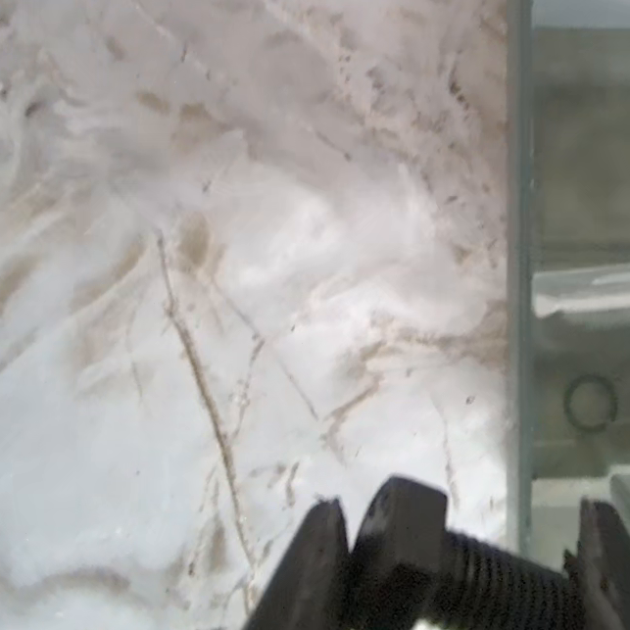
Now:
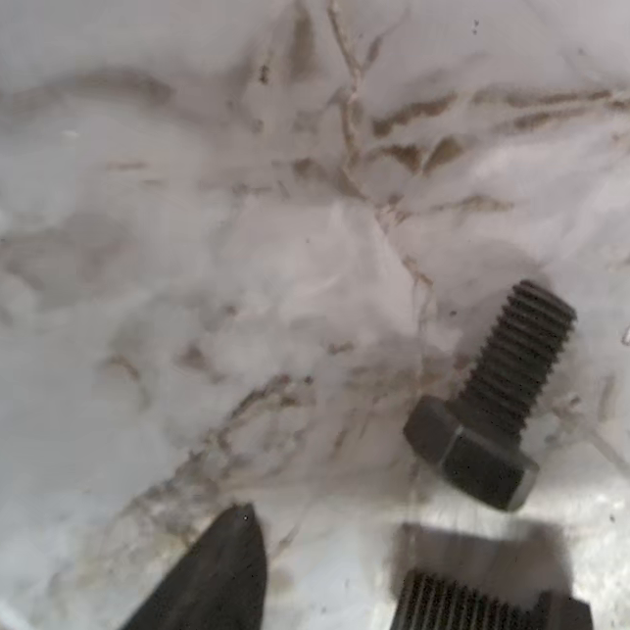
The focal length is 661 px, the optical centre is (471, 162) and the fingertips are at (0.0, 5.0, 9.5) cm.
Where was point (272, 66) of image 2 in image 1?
[197, 563]
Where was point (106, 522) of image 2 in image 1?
out of view
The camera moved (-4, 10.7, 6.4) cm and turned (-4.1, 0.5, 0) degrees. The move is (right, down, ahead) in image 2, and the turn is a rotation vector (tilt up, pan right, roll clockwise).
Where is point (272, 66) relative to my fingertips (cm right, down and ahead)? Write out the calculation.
Same point in image 1: (197, 563)
Lens distortion: small, but non-square pixels can throw off triangulation
Estimated depth ≈ 12.4 cm
Right of the camera = (x - centre x) * depth / focal length = (272 - 471) * 12.4 / 661 = -3.7 cm
Down from the camera = (y - centre y) * depth / focal length = (66 - 162) * 12.4 / 661 = -1.8 cm
Offset = (right, down, depth) - fingertips = (-3.7, -1.8, 12.4) - (0.0, 5.0, 9.5) = (-3.7, -6.8, 2.9) cm
Between the fingers? no
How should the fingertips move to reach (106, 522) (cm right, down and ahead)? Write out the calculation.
Same point in image 1: out of view, so can't triangulate
Estimated depth ≈ 12.2 cm
Right of the camera ≈ -6.7 cm
Down from the camera ≈ 6.2 cm
Offset = (right, down, depth) - fingertips = (-6.7, 6.2, 12.2) - (0.0, 5.0, 9.5) = (-6.7, 1.2, 2.7) cm
Between the fingers? no
